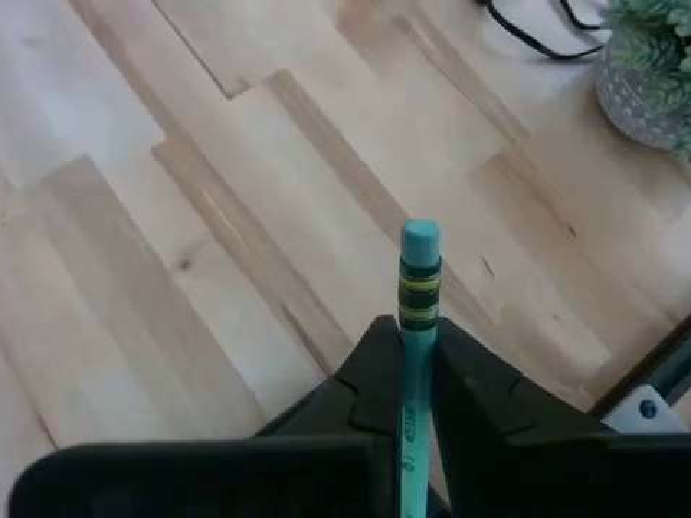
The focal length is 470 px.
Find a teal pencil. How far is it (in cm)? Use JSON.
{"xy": [421, 265], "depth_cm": 9.1}
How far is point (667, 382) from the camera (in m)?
0.25
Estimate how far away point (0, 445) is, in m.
0.24
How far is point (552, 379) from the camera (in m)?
0.27
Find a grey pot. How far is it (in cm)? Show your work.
Location: (651, 127)
Endpoints: (598, 61), (671, 149)
Apparent span = √((671 - 598)² + (149 - 61)²) = 114 px
Physical span ≈ 7.0 cm
Distance from the camera = focal length · physical span / apparent span = 470 · 7.0 / 114 = 28.9 cm
